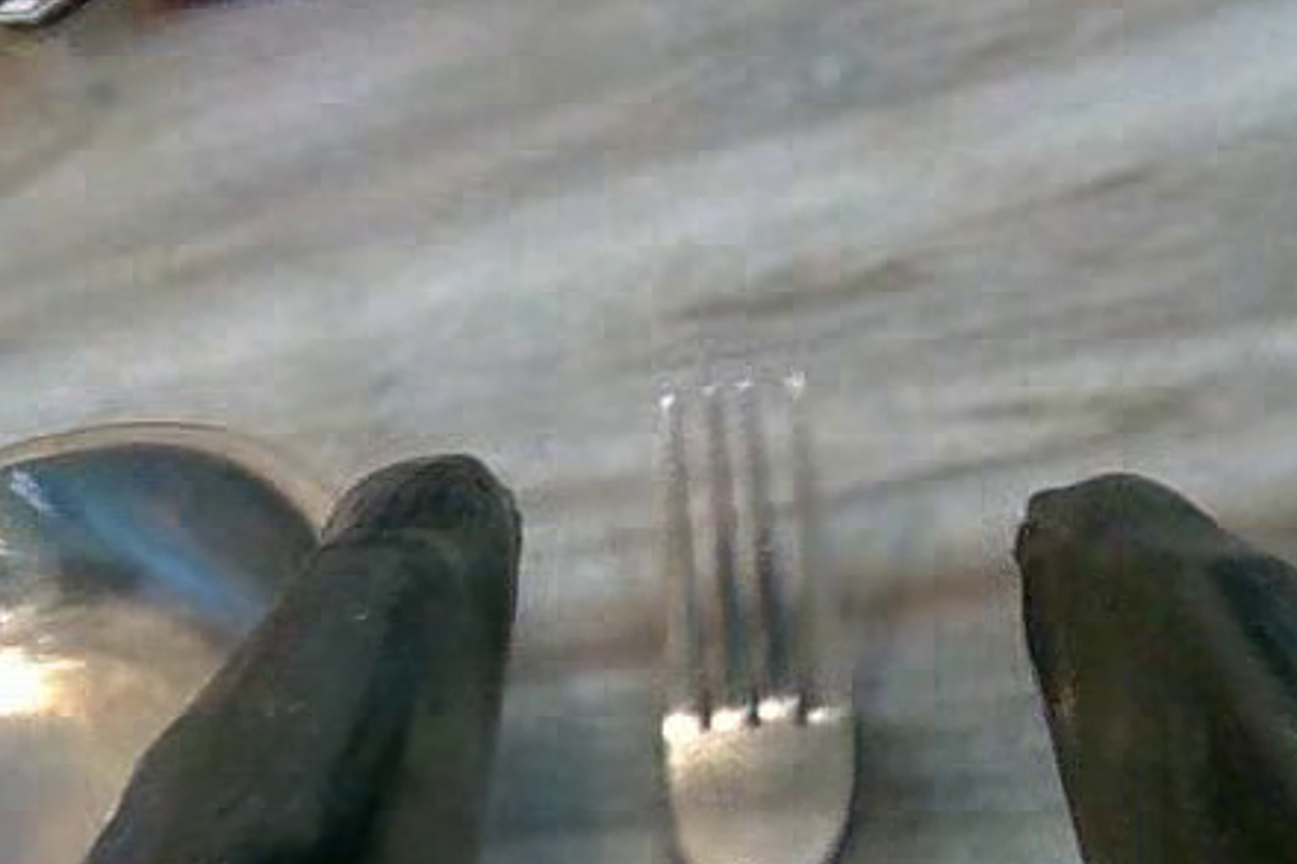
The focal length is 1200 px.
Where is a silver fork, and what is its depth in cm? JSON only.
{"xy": [759, 732], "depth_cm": 14.5}
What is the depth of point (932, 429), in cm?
17.4
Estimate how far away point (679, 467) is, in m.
0.184
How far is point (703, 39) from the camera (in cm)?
29.8
